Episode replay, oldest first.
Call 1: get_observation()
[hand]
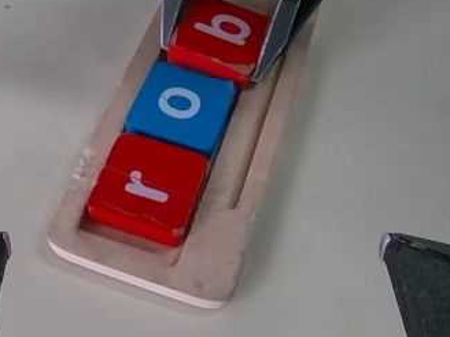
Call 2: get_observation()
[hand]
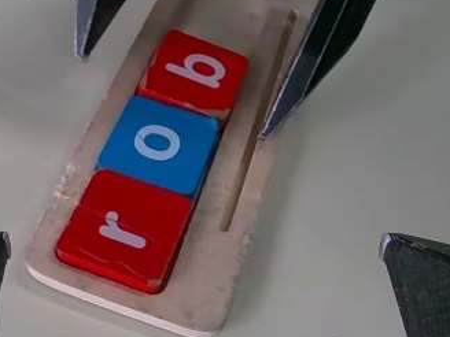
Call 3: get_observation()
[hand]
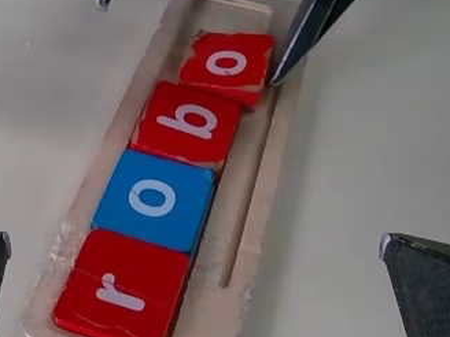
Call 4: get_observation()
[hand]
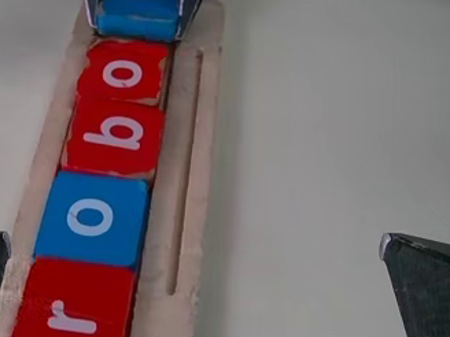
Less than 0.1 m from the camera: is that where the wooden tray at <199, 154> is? No.
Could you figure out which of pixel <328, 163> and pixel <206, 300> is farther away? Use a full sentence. Seen from the camera, of pixel <328, 163> and pixel <206, 300> the further one is pixel <328, 163>.
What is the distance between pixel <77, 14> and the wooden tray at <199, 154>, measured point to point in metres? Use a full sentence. The wooden tray at <199, 154> lies at a distance from pixel <77, 14> of about 0.087 m.
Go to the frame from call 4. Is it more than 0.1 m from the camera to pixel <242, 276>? Yes.
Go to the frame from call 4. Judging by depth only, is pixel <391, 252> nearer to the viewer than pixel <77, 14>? Yes.
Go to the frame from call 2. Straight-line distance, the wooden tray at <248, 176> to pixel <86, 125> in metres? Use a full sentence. The actual distance between the wooden tray at <248, 176> and pixel <86, 125> is close to 0.057 m.
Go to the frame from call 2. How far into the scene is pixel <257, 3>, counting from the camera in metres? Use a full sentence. From the look of it, pixel <257, 3> is 0.227 m from the camera.
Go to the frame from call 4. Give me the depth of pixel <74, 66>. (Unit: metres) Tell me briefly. Pixel <74, 66> is at a depth of 0.198 m.
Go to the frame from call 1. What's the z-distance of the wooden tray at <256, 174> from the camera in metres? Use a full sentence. The wooden tray at <256, 174> is at a depth of 0.182 m.
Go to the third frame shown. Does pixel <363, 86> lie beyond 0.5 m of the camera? No.
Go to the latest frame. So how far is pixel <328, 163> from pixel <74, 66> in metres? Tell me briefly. The estimated distance from pixel <74, 66> to pixel <328, 163> is 0.097 m.
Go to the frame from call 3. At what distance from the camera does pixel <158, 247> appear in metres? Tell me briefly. The depth at pixel <158, 247> is 0.154 m.
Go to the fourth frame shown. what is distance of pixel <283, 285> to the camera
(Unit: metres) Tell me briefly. Pixel <283, 285> has a depth from the camera of 0.165 m.
